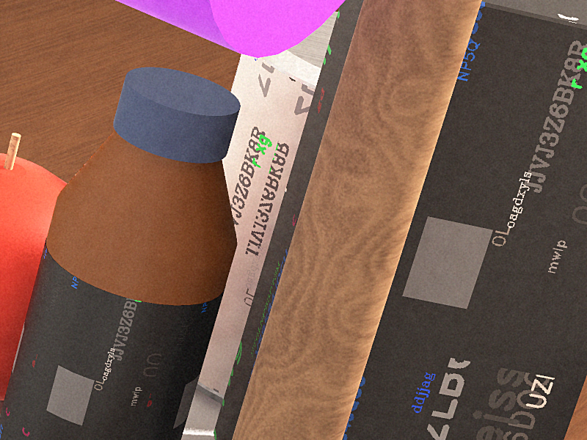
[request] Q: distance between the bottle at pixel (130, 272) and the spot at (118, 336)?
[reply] 0.018m
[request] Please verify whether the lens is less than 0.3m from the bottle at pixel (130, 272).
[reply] no
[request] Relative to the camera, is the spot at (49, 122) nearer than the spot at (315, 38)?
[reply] no
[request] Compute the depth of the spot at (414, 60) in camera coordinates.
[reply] 0.535m
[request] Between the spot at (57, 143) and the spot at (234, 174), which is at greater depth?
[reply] the spot at (57, 143)
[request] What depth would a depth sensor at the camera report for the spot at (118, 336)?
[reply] 0.626m
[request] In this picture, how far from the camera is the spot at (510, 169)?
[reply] 0.601m
